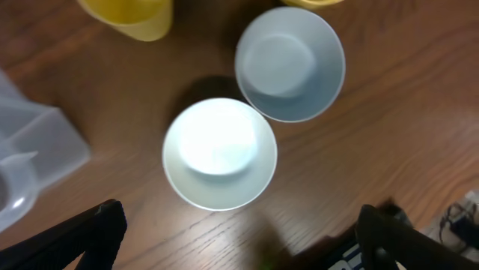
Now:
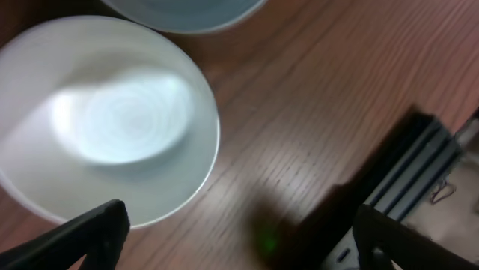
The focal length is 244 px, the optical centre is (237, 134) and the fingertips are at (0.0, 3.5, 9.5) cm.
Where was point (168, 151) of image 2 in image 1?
[232, 175]
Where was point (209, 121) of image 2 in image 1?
[268, 163]
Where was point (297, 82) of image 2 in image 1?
[317, 161]
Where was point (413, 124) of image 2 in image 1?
[388, 211]
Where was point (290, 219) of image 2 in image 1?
[288, 250]
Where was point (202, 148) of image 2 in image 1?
[255, 179]
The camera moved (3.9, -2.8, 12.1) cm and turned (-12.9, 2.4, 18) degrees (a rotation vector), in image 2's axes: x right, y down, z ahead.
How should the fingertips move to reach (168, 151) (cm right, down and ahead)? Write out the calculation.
Same point in image 1: (232, 175)
Lens distortion: small
Corrected for the turn = (232, 175) rotated by (12.9, -2.4, -18) degrees = (226, 122)
Shift in x = 226 − 168 = 58 px
Pixels from centre = 226 − 237 = -11 px
Depth = (focal length × move right − pixels from centre × move ahead) / shift = (244 × 3.9 − (-11) × 12.1) / 58 = (951.6 − (-133.1)) / 58 = 1084.7 / 58 = 18.7 cm
Right of the camera = (x − centre x) × depth / focal length = (168 − 237) × 18.7 / 244 = -5.3 cm
Down from the camera = (y − centre y) × depth / focal length = (151 − 134) × 18.7 / 244 = 1.3 cm
From the fingertips = (right, down, depth) − fingertips = (-5.3, 1.3, 18.7) − (0.0, 3.5, 9.5) = (-5.3, -2.2, 9.2) cm
Between the fingers? no
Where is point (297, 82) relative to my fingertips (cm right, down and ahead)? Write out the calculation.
Same point in image 1: (317, 161)
Lens distortion: small
Corrected for the turn = (317, 161) rotated by (12.9, -2.4, -18) degrees = (303, 82)
Shift in x = 303 − 297 = 6 px, too small to triangulate
Estimated depth ≈ 19.4 cm
Right of the camera = (x − centre x) × depth / focal length = (297 − 237) × 19.4 / 244 = 4.8 cm
Down from the camera = (y − centre y) × depth / focal length = (82 − 134) × 19.4 / 244 = -4.1 cm
From the fingertips = (right, down, depth) − fingertips = (4.8, -4.1, 19.4) − (0.0, 3.5, 9.5) = (4.8, -7.6, 9.9) cm
Between the fingers? no
